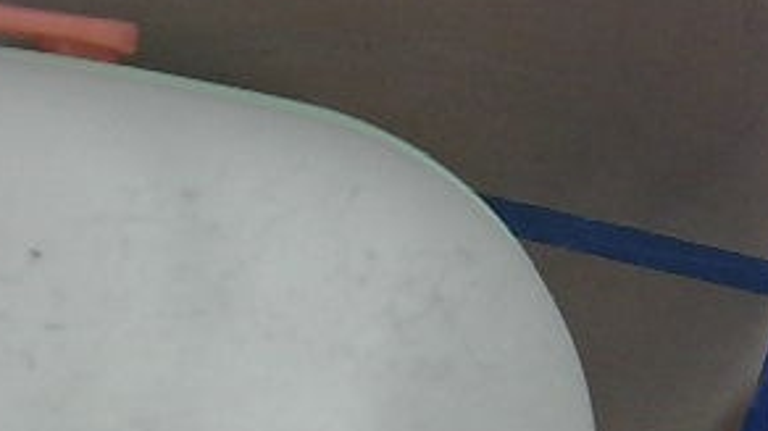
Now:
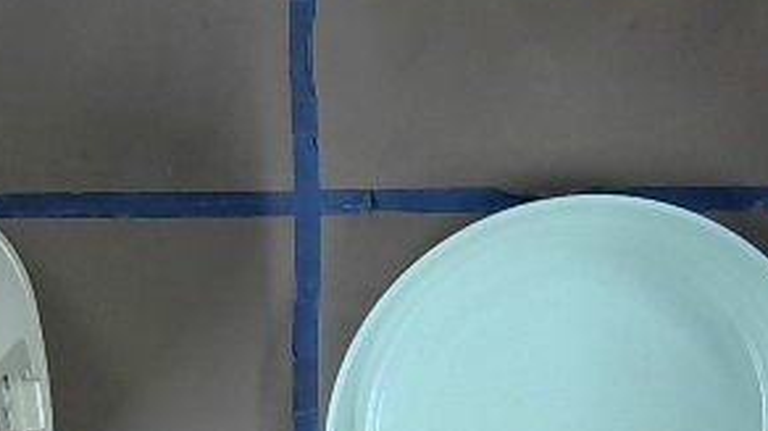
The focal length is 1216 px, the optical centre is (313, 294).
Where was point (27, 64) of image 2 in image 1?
[503, 16]
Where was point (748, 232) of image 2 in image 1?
out of view
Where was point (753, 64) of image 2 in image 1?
out of view
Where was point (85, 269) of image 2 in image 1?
hidden
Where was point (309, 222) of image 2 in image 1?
out of view
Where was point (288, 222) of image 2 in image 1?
out of view
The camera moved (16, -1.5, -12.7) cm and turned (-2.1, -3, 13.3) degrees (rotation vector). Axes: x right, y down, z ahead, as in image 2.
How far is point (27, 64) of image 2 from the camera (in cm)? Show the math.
Match in image 1: (503, 16)
Lens distortion: small
Without the rotation = (503, 16) rotated by (2.1, 3, -13.3) degrees = (495, -78)
Shift in x = 495 - 27 = 468 px
Pixels from centre = 495 - 313 = 182 px
Depth = (focal length * move right - pixels from centre * move ahead) / shift = (1216 * 16 - 182 * (-12.7)) / 468 = (19456 - (-2311.4)) / 468 = 21767.4 / 468 = 46.5 cm
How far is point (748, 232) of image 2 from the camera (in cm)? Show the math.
Match in image 1: out of view, so can't triangulate
Depth ~ 47.8 cm
